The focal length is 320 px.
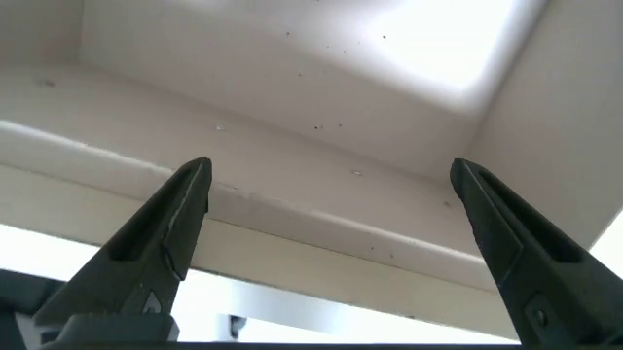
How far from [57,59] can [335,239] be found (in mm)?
204

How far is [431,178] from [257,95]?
0.155 m

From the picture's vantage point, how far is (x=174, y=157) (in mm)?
138

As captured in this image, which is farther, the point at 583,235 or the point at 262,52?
the point at 262,52

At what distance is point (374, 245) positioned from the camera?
0.502 feet

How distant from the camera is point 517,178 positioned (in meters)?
0.208

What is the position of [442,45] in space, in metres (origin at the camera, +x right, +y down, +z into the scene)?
(0.096, -0.094, 0.229)

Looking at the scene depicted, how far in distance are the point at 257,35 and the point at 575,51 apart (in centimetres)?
20.1

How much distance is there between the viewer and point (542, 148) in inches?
7.72

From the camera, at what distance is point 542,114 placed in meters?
0.203

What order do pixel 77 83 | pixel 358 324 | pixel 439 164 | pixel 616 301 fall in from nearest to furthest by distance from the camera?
pixel 616 301, pixel 358 324, pixel 77 83, pixel 439 164

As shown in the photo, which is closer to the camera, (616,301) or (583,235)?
(616,301)

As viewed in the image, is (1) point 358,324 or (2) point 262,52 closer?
(1) point 358,324

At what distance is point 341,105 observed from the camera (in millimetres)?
240

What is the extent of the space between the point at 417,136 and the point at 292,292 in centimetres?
17.8

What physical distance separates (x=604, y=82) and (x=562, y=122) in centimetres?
2.8

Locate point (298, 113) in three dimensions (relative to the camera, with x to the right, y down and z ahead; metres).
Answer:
(-0.009, -0.046, 0.240)

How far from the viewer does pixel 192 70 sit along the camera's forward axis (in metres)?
0.223

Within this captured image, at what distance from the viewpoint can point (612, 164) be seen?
156 millimetres

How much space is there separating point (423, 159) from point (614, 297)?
7.88 inches

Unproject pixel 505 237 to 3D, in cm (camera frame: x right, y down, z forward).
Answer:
(5.5, 1.8, 8.9)

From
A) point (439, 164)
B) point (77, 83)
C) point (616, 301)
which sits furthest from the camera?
point (439, 164)

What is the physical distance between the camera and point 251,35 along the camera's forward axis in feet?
0.713
